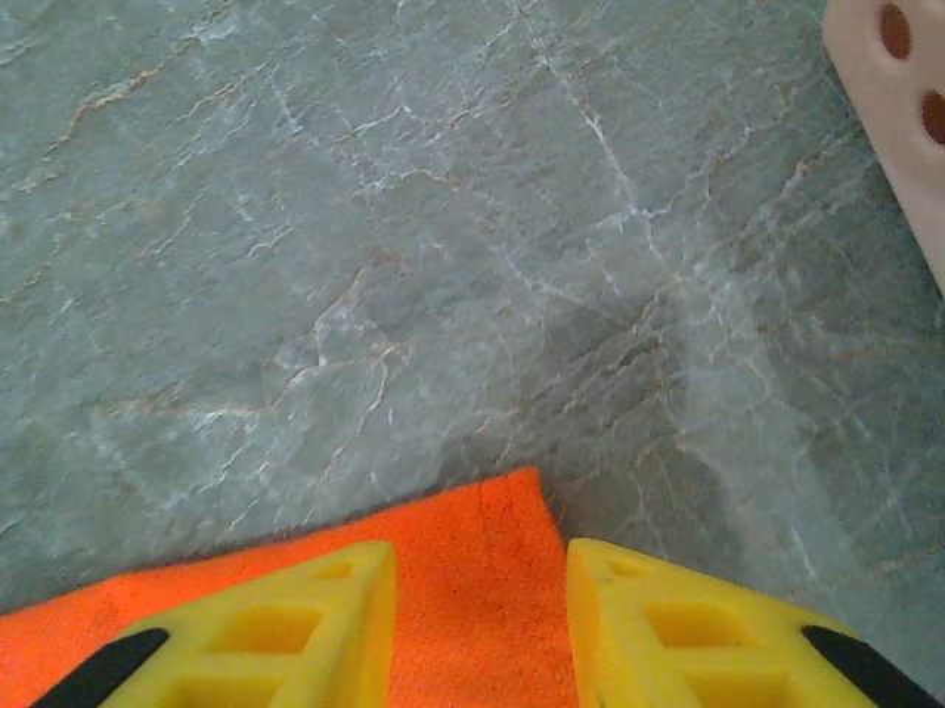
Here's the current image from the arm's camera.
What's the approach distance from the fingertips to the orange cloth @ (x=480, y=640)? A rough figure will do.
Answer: about 1 cm
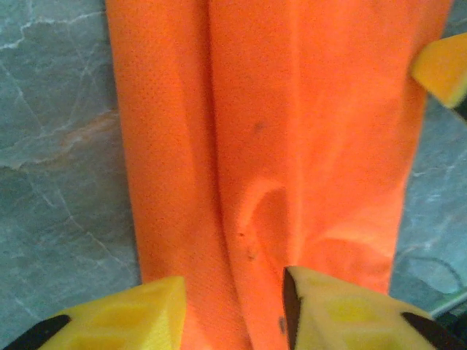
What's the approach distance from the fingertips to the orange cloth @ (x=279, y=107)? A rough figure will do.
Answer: about 3 cm
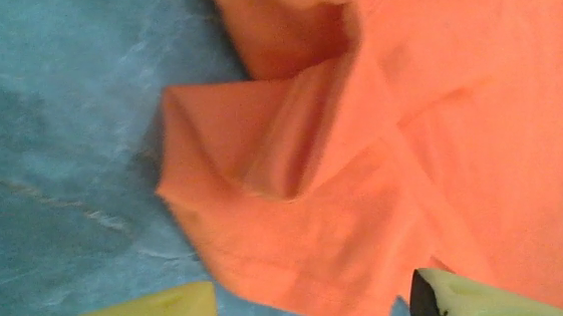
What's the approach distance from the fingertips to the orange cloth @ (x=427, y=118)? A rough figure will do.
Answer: about 16 cm
